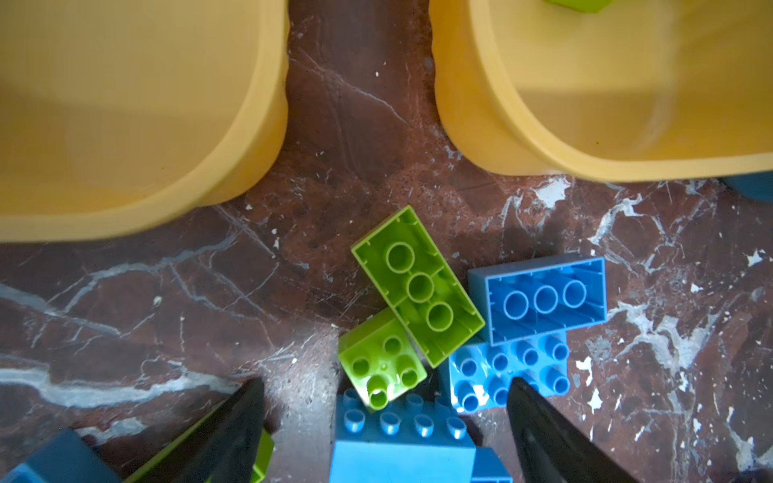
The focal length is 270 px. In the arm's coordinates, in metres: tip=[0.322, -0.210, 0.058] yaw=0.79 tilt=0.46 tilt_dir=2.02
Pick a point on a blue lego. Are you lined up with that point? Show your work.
Blue lego: pixel (479, 371)
Spot straight below the gripper: (372, 357)
Gap right in the picture ~ 0.054 m
Gap up in the picture ~ -0.010 m
Picture right, in the arm's axes = (cos(yaw), sin(yaw)) = (cos(0.79), sin(0.79)) = (0.704, 0.710)
Picture up, in the arm's axes = (-sin(yaw), cos(yaw)) = (-0.710, 0.704)
Move = gap right * picture right + gap up * picture up = 0.054 * (0.704, 0.710) + (-0.010) * (-0.710, 0.704) = (0.045, 0.031) m
Goal = tip + move = (0.322, -0.210) + (0.045, 0.031) = (0.367, -0.179) m
Distance to move = sqrt(0.045**2 + 0.031**2) = 0.055 m
Lined up (within 0.02 m)? 0.055 >= 0.02, so no
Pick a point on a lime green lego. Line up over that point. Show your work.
Lime green lego: pixel (377, 354)
Spot straight below the gripper: (372, 357)
Gap right in the picture ~ 0.003 m
Gap up in the picture ~ 0.001 m
Picture right, in the arm's axes = (cos(yaw), sin(yaw)) = (cos(0.79), sin(0.79)) = (0.704, 0.710)
Picture up, in the arm's axes = (-sin(yaw), cos(yaw)) = (-0.710, 0.704)
Move = gap right * picture right + gap up * picture up = 0.003 * (0.704, 0.710) + 0.001 * (-0.710, 0.704) = (0.001, 0.003) m
Goal = tip + move = (0.322, -0.210) + (0.001, 0.003) = (0.323, -0.207) m
Distance to move = sqrt(0.001**2 + 0.003**2) = 0.003 m
Lined up before moving (within 0.02 m)? 0.003 < 0.02, so yes
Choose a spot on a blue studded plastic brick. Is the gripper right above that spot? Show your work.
Blue studded plastic brick: pixel (538, 296)
Spot straight below the gripper: (372, 357)
Gap right in the picture ~ 0.086 m
Gap up in the picture ~ 0.023 m
Picture right, in the arm's axes = (cos(yaw), sin(yaw)) = (cos(0.79), sin(0.79)) = (0.704, 0.710)
Picture up, in the arm's axes = (-sin(yaw), cos(yaw)) = (-0.710, 0.704)
Move = gap right * picture right + gap up * picture up = 0.086 * (0.704, 0.710) + 0.023 * (-0.710, 0.704) = (0.044, 0.077) m
Goal = tip + move = (0.322, -0.210) + (0.044, 0.077) = (0.366, -0.133) m
Distance to move = sqrt(0.044**2 + 0.077**2) = 0.089 m
Lined up (within 0.02 m)? 0.089 >= 0.02, so no
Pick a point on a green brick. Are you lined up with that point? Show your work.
Green brick: pixel (398, 255)
Spot straight below the gripper: (372, 357)
Gap right in the picture ~ 0.013 m
Gap up in the picture ~ 0.044 m
Picture right, in the arm's axes = (cos(yaw), sin(yaw)) = (cos(0.79), sin(0.79)) = (0.704, 0.710)
Picture up, in the arm's axes = (-sin(yaw), cos(yaw)) = (-0.710, 0.704)
Move = gap right * picture right + gap up * picture up = 0.013 * (0.704, 0.710) + 0.044 * (-0.710, 0.704) = (-0.022, 0.040) m
Goal = tip + move = (0.322, -0.210) + (-0.022, 0.040) = (0.300, -0.170) m
Distance to move = sqrt((-0.022)**2 + 0.040**2) = 0.046 m
Lined up (within 0.02 m)? 0.046 >= 0.02, so no
